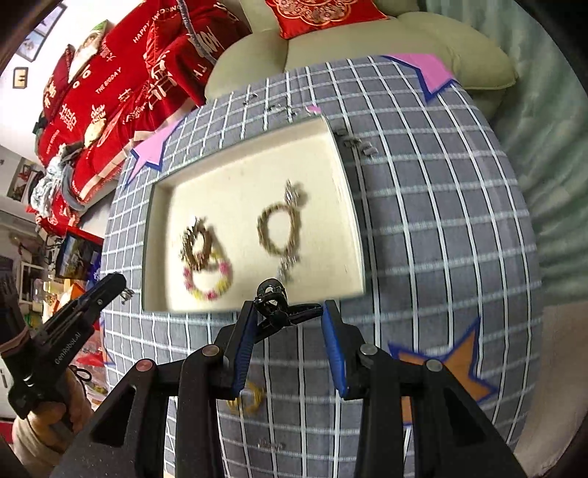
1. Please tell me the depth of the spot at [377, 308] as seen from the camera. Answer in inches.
8.0 inches.
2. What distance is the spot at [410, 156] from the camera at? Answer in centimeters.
22.2 centimeters.
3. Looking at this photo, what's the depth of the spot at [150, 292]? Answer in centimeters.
28.3 centimeters.
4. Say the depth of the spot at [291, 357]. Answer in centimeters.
21.9 centimeters.
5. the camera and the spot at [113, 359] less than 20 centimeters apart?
No.
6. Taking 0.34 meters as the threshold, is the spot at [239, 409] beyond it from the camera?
No.
